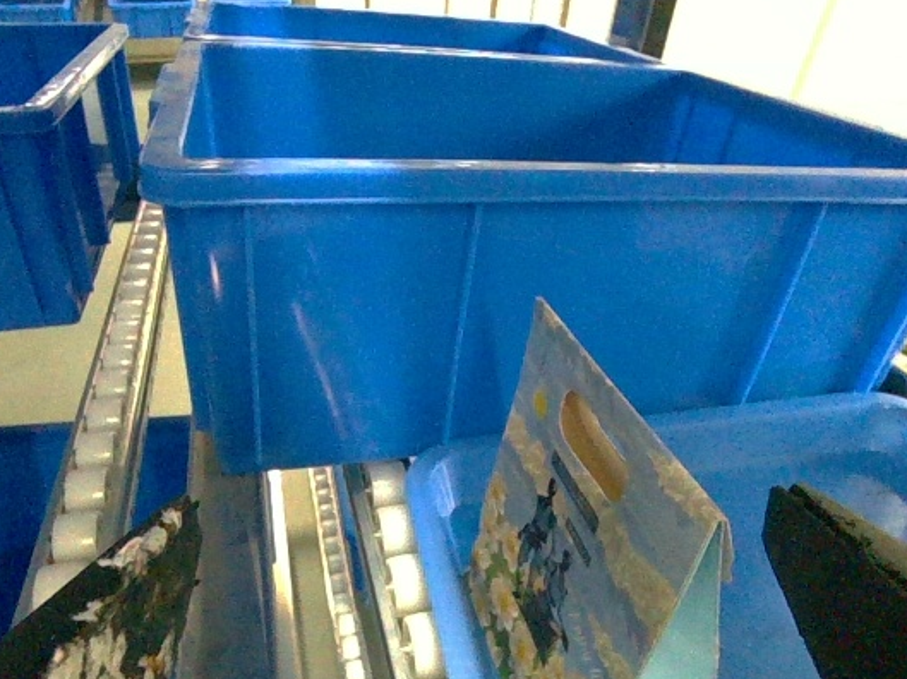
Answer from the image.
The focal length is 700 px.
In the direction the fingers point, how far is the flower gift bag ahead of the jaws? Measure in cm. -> 8.8
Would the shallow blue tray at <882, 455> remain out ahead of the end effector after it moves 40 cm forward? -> no
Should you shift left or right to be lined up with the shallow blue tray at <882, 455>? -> right
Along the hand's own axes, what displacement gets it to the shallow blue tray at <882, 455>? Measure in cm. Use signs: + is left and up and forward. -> -28.1, -20.6, 27.2
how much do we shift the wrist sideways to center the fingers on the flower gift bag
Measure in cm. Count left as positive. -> -4.8
